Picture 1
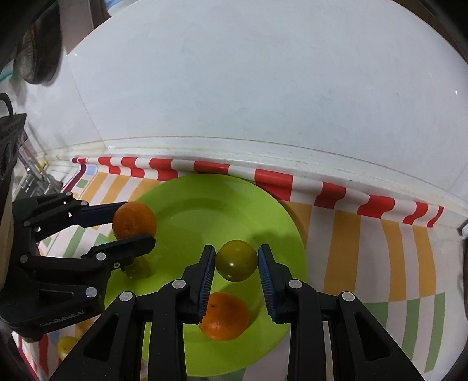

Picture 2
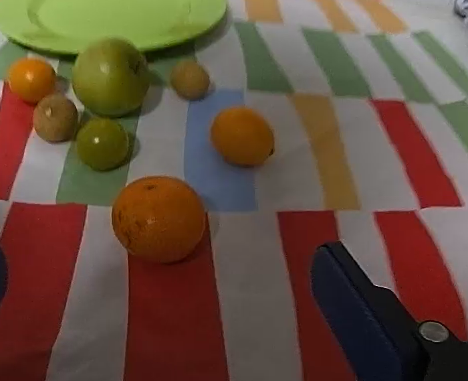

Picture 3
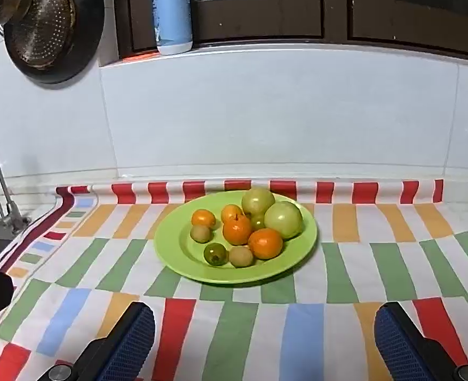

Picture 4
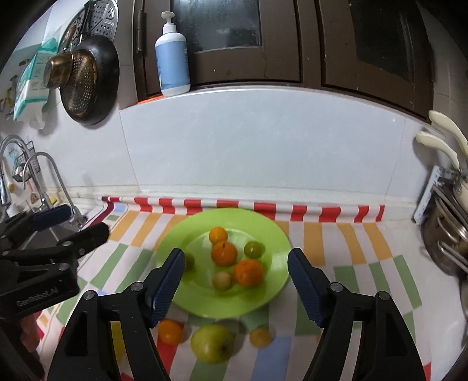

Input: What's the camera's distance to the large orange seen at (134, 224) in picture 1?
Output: 5 in
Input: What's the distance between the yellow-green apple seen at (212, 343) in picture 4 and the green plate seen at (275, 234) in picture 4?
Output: 8 in
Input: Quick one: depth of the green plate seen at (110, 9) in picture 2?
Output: 13 in
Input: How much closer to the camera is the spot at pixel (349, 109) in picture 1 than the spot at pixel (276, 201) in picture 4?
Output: 8 in
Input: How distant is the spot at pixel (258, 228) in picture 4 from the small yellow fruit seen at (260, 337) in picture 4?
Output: 7 in
